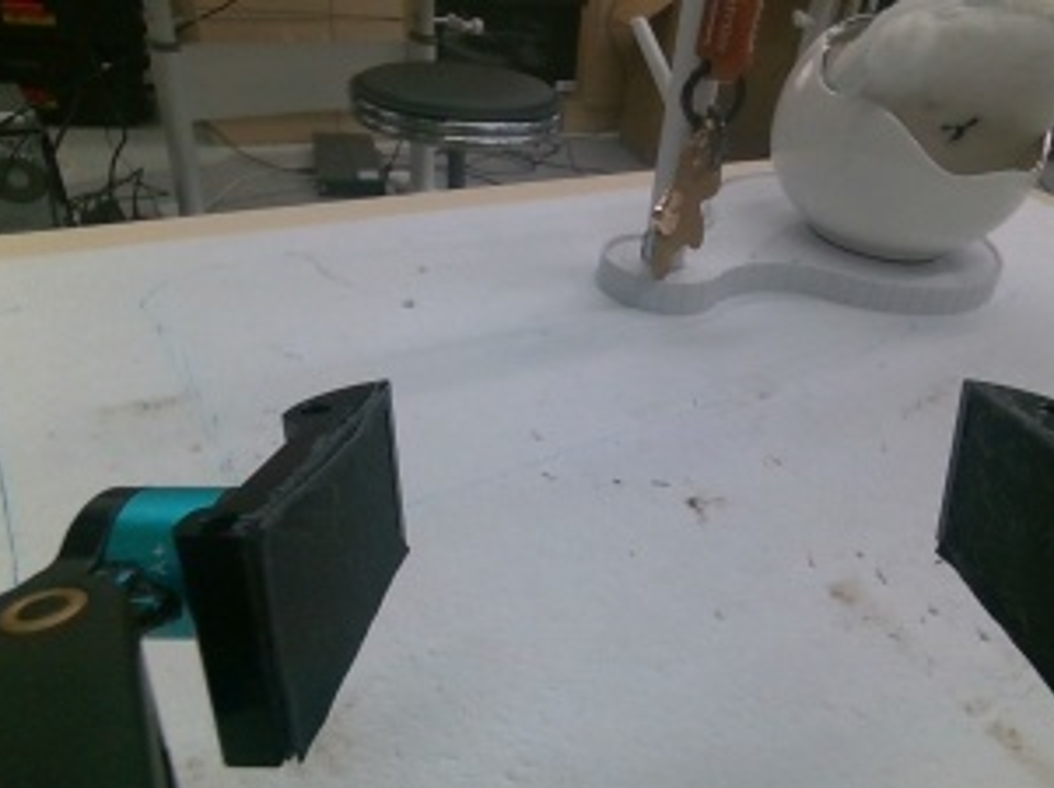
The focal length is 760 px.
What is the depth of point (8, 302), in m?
0.276
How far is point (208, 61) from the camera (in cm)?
155.8
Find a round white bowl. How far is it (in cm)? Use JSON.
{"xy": [919, 148], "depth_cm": 33.5}
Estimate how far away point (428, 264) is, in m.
0.349
